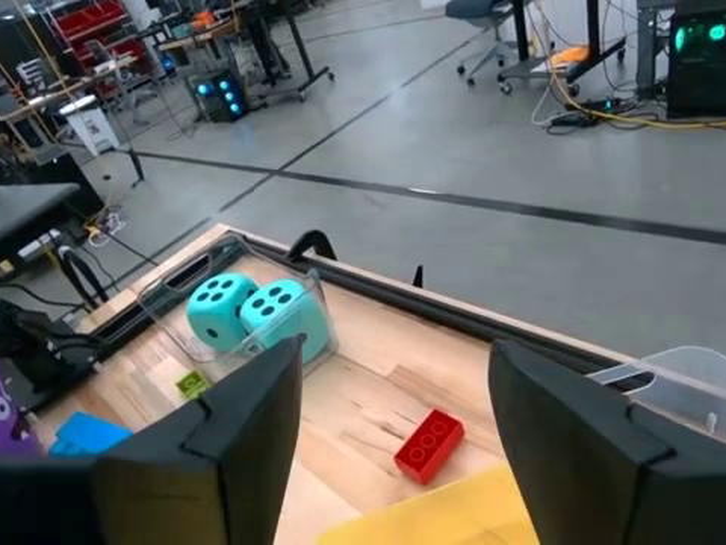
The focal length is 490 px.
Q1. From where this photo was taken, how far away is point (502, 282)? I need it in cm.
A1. 195

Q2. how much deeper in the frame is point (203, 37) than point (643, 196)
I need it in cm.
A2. 251

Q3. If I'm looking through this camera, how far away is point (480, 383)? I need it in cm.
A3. 51

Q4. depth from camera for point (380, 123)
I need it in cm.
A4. 370

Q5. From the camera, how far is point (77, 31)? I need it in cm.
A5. 468

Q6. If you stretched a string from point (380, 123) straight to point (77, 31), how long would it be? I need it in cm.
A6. 330

